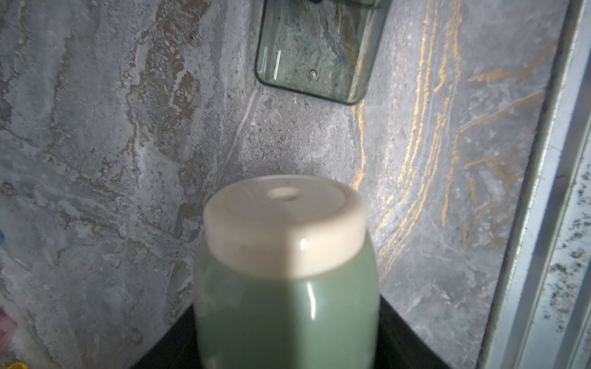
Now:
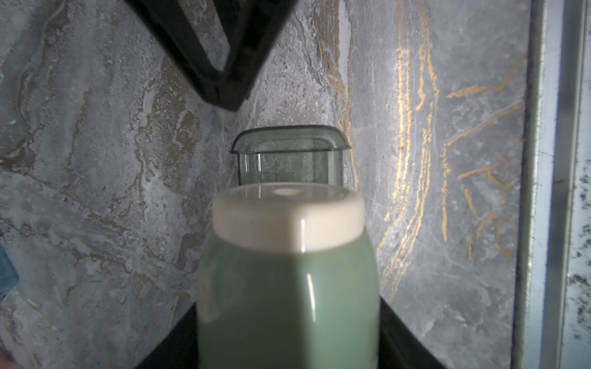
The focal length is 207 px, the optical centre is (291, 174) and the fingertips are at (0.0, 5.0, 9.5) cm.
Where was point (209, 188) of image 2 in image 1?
[208, 159]
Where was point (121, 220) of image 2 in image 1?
[113, 185]
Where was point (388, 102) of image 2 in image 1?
[406, 81]
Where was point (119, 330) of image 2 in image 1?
[114, 292]
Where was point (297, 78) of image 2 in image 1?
[311, 43]
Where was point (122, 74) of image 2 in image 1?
[109, 21]
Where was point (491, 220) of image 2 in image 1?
[489, 209]
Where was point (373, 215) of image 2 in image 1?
[376, 197]
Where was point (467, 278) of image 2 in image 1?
[457, 261]
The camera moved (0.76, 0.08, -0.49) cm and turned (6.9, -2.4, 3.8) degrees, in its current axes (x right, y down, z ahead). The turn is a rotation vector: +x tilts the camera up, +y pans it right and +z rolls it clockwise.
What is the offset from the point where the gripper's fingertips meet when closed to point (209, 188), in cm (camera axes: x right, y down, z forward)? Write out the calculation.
Match in image 1: (208, 159)
Lens distortion: small
With the camera's turn undone = (208, 159) rotated by (-6.9, 2.4, -3.8) degrees = (218, 189)
Shift in x = 218 - 209 = 9 px, too small to triangulate
Estimated depth ≈ 13.0 cm
Right of the camera = (x - centre x) × depth / focal length = (209 - 291) × 13.0 / 207 = -5.1 cm
Down from the camera = (y - centre y) × depth / focal length = (188 - 174) × 13.0 / 207 = 0.9 cm
Offset = (right, down, depth) - fingertips = (-5.1, 0.9, 13.0) - (0.0, 5.0, 9.5) = (-5.1, -4.1, 3.5) cm
Is that point where the fingertips would close? no
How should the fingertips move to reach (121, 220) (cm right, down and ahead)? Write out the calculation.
Match in image 1: (113, 185)
Lens distortion: small
With the camera's turn undone = (113, 185) rotated by (-6.9, 2.4, -3.8) degrees = (127, 221)
Shift in x = 127 - 121 = 6 px, too small to triangulate
Estimated depth ≈ 13.9 cm
Right of the camera ≈ -11.4 cm
Down from the camera ≈ 2.9 cm
Offset = (right, down, depth) - fingertips = (-11.4, 2.9, 13.9) - (0.0, 5.0, 9.5) = (-11.4, -2.1, 4.4) cm
Is that point where the fingertips would close? no
